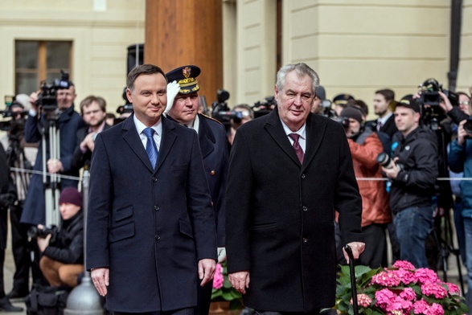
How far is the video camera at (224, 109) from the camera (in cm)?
1089.1
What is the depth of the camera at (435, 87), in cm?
1037.5
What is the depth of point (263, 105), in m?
11.60
